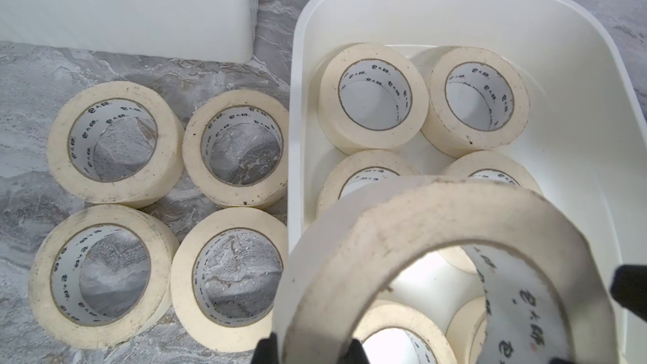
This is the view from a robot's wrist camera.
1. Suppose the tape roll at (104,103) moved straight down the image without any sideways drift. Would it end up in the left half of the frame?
Yes
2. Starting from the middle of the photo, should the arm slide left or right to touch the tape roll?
Left
